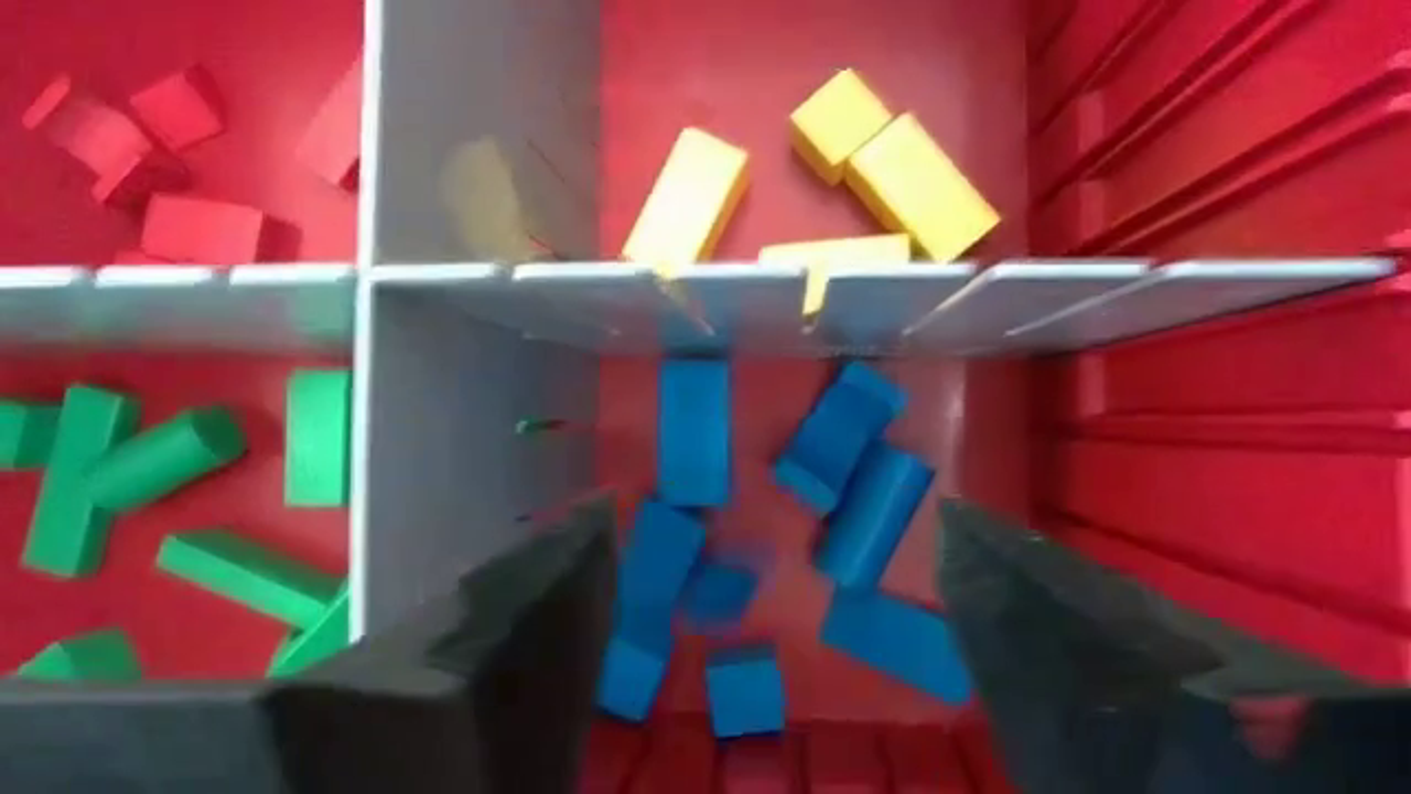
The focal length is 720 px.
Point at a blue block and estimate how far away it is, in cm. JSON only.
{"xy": [693, 395], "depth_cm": 29.9}
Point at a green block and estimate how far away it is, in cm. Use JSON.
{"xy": [212, 559], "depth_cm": 32.3}
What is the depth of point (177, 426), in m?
0.330
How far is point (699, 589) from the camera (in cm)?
31.9
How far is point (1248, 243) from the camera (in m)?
0.179
